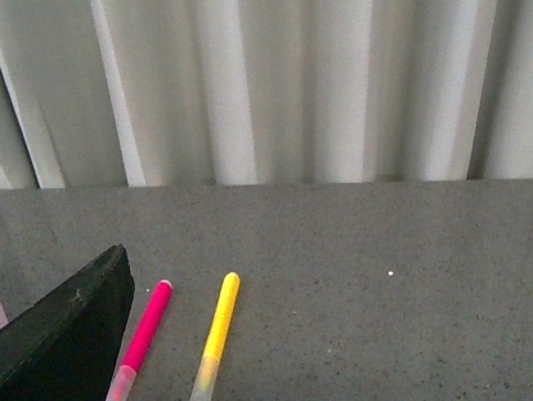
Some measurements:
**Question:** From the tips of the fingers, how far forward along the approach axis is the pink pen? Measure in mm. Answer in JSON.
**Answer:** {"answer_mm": 186}

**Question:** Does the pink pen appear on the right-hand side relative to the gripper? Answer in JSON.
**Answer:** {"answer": false}

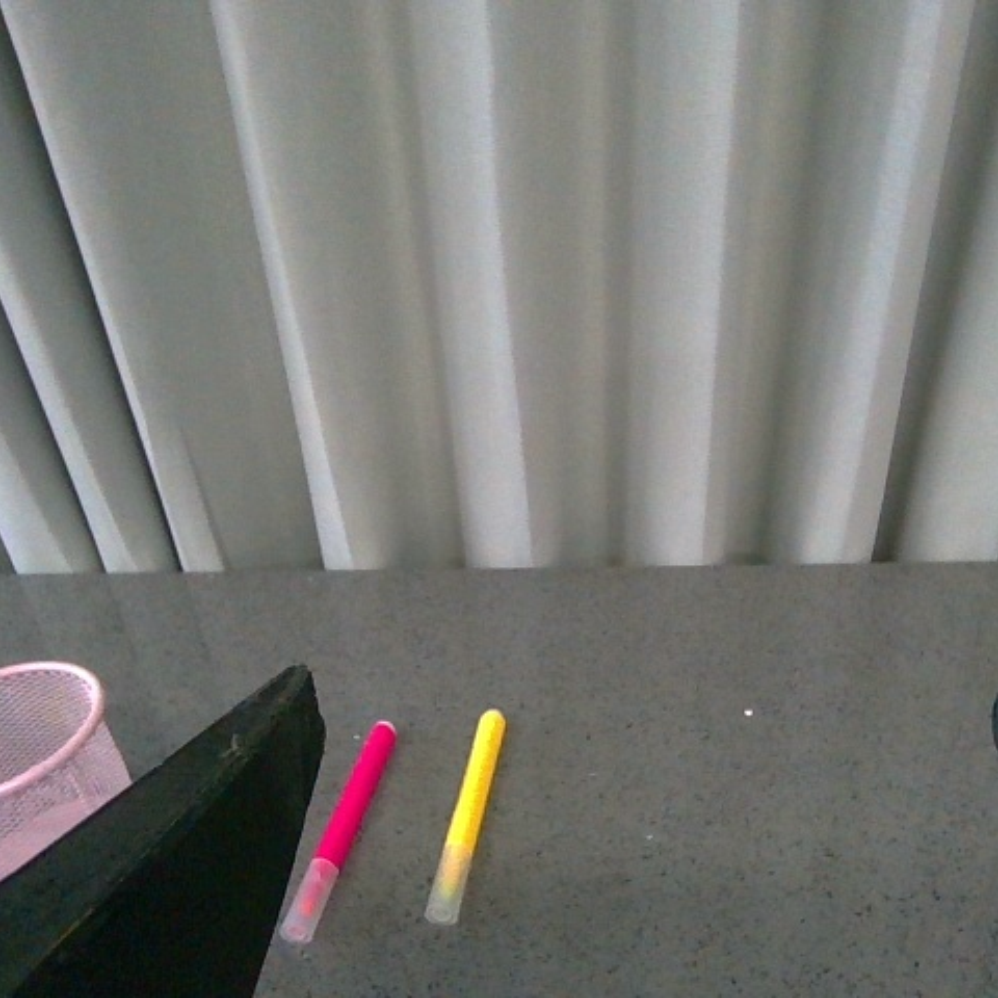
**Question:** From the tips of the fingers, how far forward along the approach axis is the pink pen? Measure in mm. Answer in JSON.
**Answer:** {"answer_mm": 202}

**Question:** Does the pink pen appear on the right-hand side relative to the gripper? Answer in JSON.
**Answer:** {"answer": false}

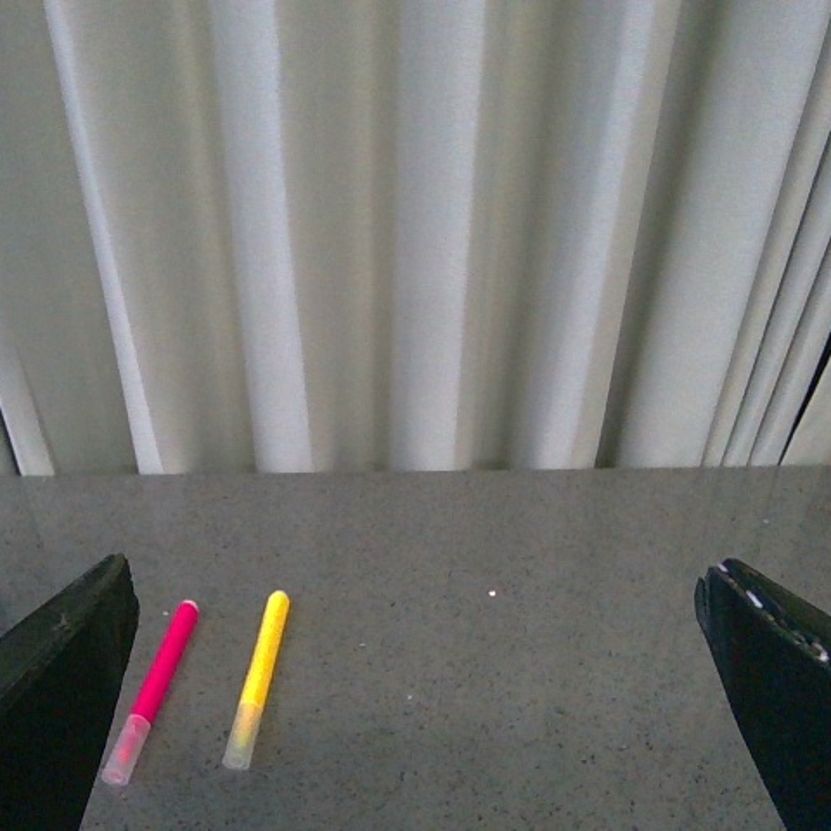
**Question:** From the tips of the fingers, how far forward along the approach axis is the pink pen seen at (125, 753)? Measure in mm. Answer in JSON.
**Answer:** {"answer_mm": 166}

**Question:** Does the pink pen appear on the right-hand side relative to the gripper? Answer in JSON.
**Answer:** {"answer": false}

